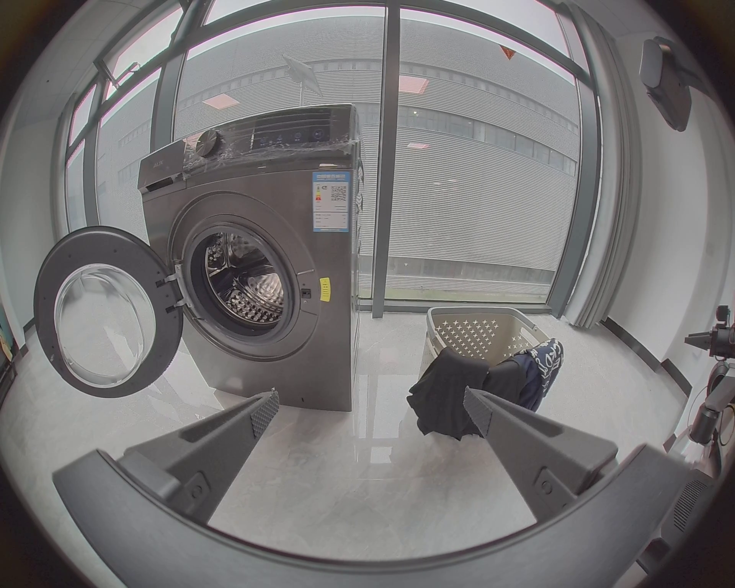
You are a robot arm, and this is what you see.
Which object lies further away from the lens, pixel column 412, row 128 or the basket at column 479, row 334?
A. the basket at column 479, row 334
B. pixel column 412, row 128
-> B.
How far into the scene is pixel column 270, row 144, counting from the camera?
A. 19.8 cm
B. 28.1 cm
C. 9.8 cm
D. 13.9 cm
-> B.
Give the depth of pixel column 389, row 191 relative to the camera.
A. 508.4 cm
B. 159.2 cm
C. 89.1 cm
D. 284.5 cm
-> C.
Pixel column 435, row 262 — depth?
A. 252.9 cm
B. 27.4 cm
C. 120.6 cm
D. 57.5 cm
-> C.
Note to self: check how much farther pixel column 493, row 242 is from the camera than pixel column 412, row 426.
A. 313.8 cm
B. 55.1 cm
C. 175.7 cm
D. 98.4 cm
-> B.
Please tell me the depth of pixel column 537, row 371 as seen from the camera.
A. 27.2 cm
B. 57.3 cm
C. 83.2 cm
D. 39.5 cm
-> D.
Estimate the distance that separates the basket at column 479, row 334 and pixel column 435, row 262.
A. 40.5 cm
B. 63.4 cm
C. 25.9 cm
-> B.
